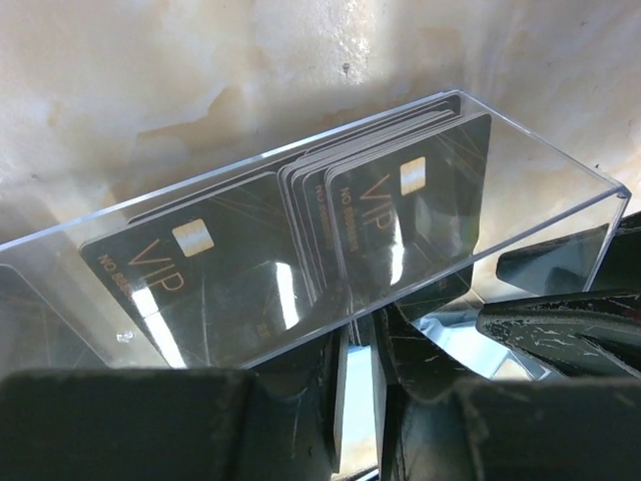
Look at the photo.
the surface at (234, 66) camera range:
0.11 m.
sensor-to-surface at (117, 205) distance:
0.13 m.
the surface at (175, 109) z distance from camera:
0.11 m.
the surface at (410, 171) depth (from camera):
0.13 m.
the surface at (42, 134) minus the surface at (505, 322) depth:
-0.03 m.
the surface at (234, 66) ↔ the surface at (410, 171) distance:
0.06 m.
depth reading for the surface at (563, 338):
0.12 m.
